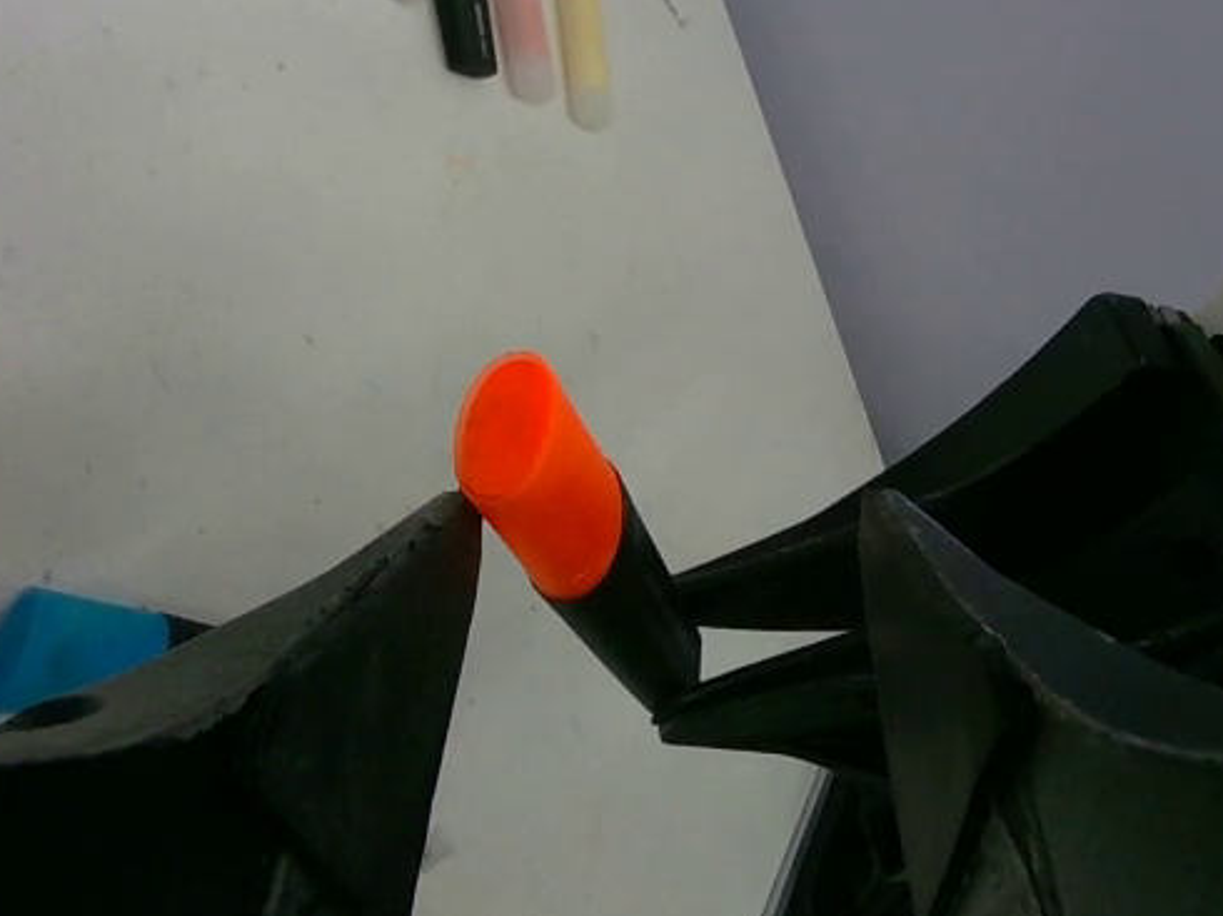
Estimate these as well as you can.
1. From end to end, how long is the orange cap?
3.7 cm.
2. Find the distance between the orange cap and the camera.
13.5 cm.
